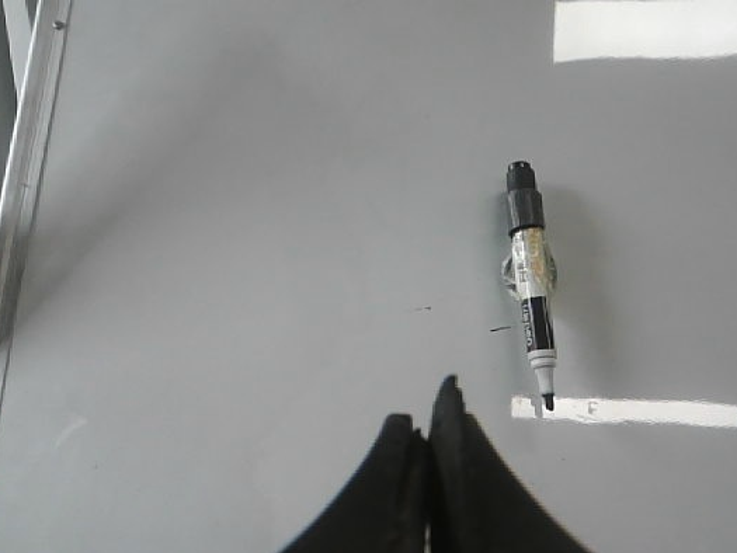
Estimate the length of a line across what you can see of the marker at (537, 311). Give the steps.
Actual size ≈ 13.6 cm
Edges: (519, 161), (550, 409)
Size in the image = √((550 - 519)² + (409 - 161)²) = 250 px
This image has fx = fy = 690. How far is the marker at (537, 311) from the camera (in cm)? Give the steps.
Depth = focal length · actual size / size in the image = 690 · 13.6 / 250 = 37.5 cm
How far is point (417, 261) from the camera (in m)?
0.394
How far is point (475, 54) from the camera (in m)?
0.422
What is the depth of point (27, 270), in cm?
39.4
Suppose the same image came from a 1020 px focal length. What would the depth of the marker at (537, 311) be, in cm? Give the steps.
Depth = focal length · actual size / size in the image = 1020 · 13.6 / 250 = 55.5 cm
